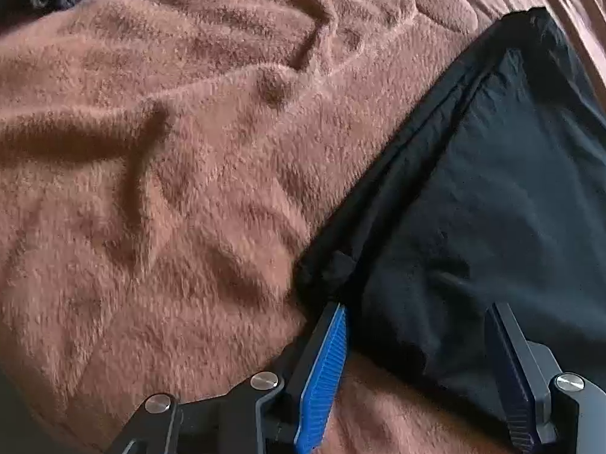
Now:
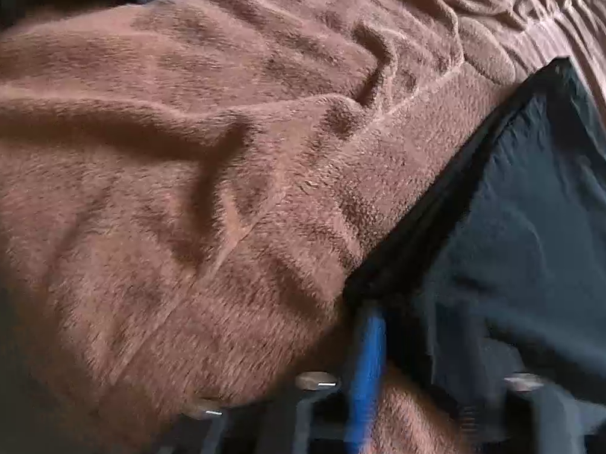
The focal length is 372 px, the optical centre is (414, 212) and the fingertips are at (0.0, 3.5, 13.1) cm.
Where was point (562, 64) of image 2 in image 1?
[537, 15]
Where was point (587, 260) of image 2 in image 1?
[574, 213]
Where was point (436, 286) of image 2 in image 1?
[402, 258]
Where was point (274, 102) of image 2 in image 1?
[198, 82]
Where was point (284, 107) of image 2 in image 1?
[206, 85]
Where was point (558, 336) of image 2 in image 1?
[550, 299]
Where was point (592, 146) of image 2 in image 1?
[576, 98]
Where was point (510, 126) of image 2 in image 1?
[483, 86]
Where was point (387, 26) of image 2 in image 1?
out of view
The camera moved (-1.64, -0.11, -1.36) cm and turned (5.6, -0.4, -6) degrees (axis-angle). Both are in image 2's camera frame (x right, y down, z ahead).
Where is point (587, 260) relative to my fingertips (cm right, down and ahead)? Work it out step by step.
Match in image 1: (574, 213)
Lens distortion: too large to triangulate
Depth by eye ≈ 22.3 cm
Right of the camera ≈ 11.3 cm
Down from the camera ≈ 3.2 cm
From the fingertips = (right, down, depth) − fingertips = (11.3, 3.2, 22.3) − (0.0, 3.5, 13.1) = (11.3, -0.3, 9.2) cm
Would closing now pinch that exact spot? no
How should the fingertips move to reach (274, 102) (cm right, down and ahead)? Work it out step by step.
Match in image 1: (198, 82)
Lens distortion: too large to triangulate
Depth by eye ≈ 11.6 cm
Right of the camera ≈ -4.7 cm
Down from the camera ≈ -3.7 cm
From the fingertips = (right, down, depth) − fingertips = (-4.7, -3.7, 11.6) − (0.0, 3.5, 13.1) = (-4.7, -7.2, -1.5) cm
Would closing now pinch that exact spot? no
